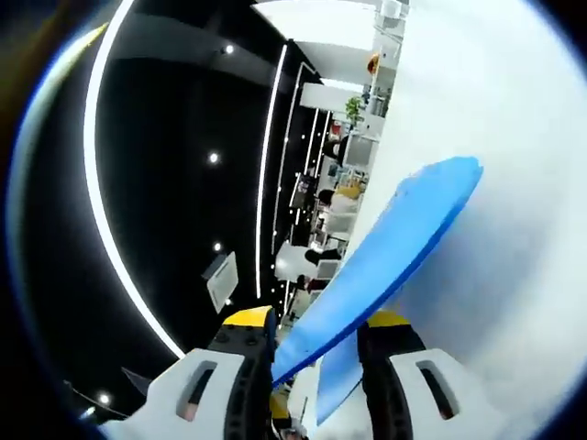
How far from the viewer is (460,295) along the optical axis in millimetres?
103

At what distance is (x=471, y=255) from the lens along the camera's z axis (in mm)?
105

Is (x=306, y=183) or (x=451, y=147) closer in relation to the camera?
(x=451, y=147)

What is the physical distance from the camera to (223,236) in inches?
137.59

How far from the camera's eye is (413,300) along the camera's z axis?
0.576 feet

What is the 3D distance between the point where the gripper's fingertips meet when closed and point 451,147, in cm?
19.6

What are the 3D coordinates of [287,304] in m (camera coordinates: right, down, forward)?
(-0.814, 2.606, 5.706)

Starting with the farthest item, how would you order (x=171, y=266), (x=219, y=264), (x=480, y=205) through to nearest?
(x=219, y=264), (x=171, y=266), (x=480, y=205)

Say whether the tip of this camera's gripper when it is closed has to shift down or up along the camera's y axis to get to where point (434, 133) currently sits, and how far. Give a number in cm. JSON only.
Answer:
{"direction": "up", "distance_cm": 17.6}

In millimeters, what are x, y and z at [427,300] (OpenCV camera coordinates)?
(107, 72, 147)

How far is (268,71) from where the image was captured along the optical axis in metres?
3.236

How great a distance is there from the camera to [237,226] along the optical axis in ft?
12.831

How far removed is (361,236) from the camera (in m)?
0.608

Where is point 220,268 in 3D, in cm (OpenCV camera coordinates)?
(-171.4, 84.5, 322.2)

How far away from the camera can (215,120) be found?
2474 millimetres

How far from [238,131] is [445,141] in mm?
3712

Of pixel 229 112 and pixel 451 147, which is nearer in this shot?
pixel 451 147

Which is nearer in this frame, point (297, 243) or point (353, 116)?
point (353, 116)

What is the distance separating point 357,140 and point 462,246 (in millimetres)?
2312

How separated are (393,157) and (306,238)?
3.564m

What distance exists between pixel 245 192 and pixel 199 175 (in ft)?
4.619

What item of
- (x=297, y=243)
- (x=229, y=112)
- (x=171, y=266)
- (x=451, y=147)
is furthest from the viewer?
(x=297, y=243)

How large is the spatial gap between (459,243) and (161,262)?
303.6 centimetres

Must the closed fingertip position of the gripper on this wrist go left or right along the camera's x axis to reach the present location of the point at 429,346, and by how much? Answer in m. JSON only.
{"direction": "right", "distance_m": 0.085}

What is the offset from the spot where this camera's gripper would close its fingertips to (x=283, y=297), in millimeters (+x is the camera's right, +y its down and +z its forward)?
(-948, 2335, 5675)

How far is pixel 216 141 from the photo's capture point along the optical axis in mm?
2693

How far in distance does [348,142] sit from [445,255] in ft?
7.466
